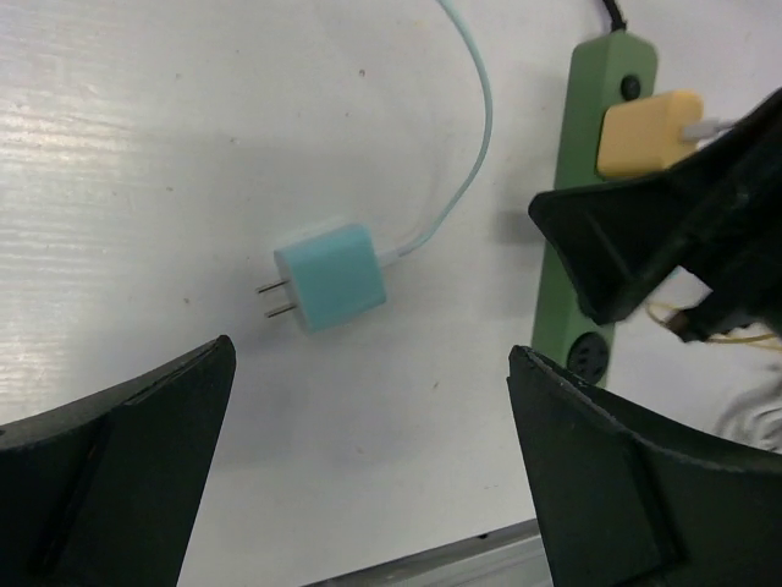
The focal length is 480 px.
<question>If the camera swivels sideways, in which direction, right or left, does the yellow plug located at column 642, row 141 get centred before it is lost?</question>
<answer>Right.</answer>
<question>To move the yellow plug located at column 642, row 141 farther from the middle of the picture, which way would it have to go, right or left?</question>
<answer>Right.</answer>
<question>If arms enter from the left and right edges of the photo and the nearer arm always does the grasp, should the right arm take the green power strip located at column 615, row 66?</question>
<answer>Yes.</answer>
<question>Which way should the camera pan to push the green power strip located at column 615, row 66 further from the centre of the view, left or right?</question>
<answer>Left.</answer>
